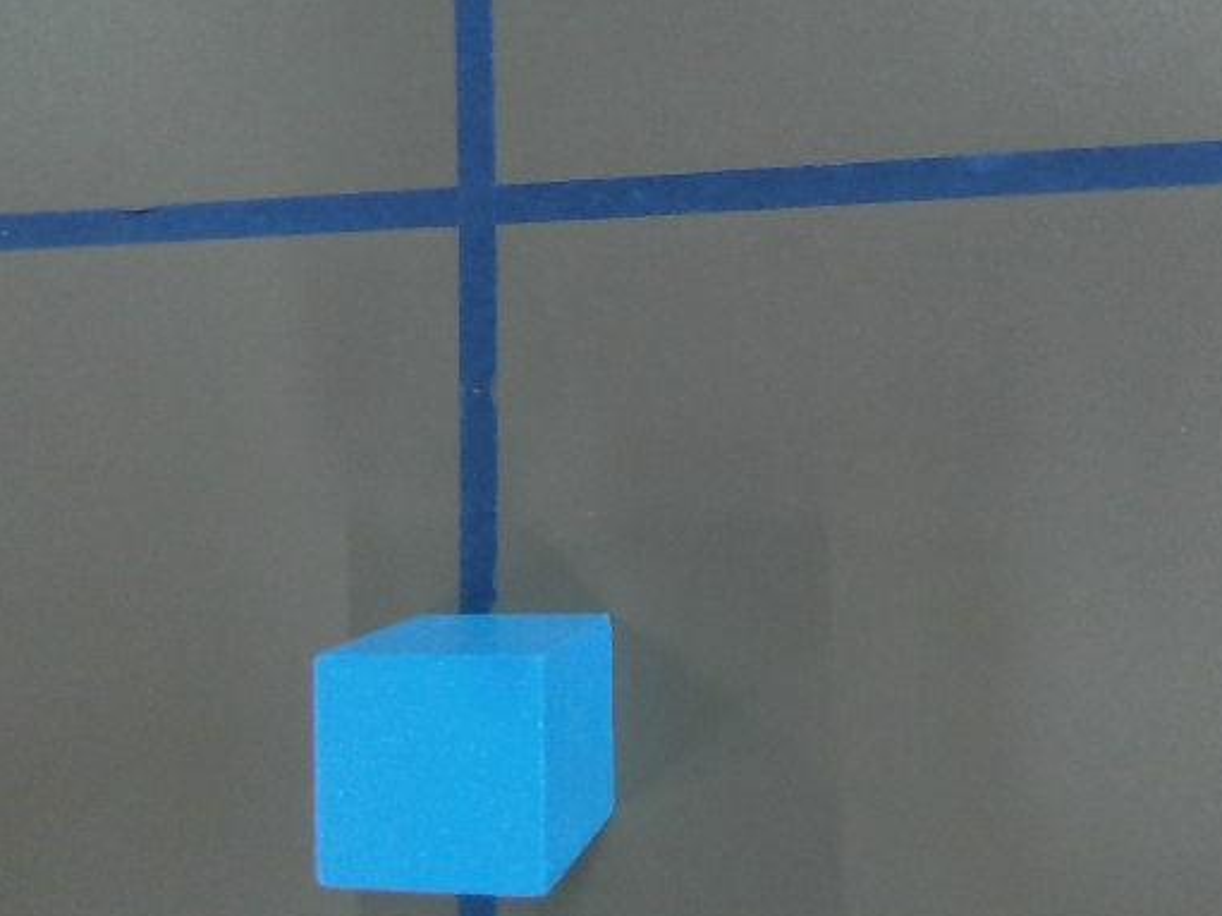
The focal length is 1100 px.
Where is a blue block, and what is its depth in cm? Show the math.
Pixel: (460, 725)
Edges: (316, 755), (611, 755)
Apparent size = 611 - 316 = 295 px
True size ≈ 6.5 cm
Distance from the camera = focal length * true size / apparent size = 1100 * 6.5 / 295 = 24.2 cm
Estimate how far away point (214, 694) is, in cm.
28.6
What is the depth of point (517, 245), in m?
0.276
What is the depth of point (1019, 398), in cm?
25.6
